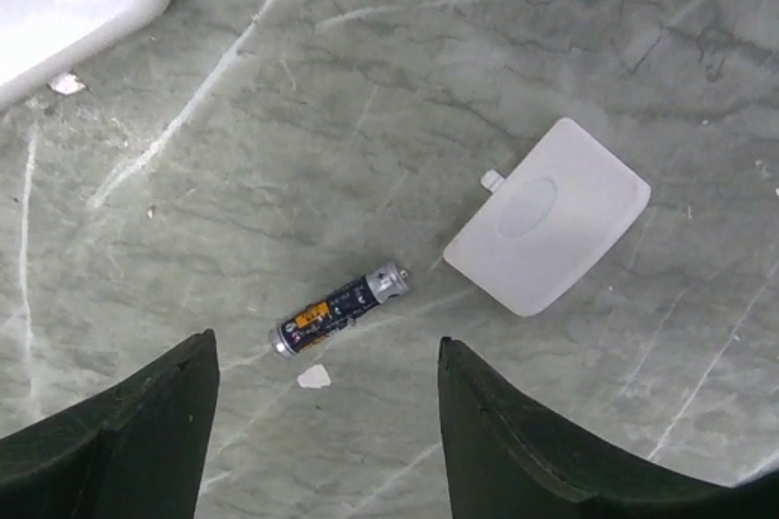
Input: Can you confirm the jaws are lined up with the battery at pixel 331,315 to within 4.1 cm? Answer in JSON.
Output: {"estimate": true}
Input: What distance is the battery at pixel 331,315 from the camera at in centimetres? Answer in JSON.
Output: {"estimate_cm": 18.1}
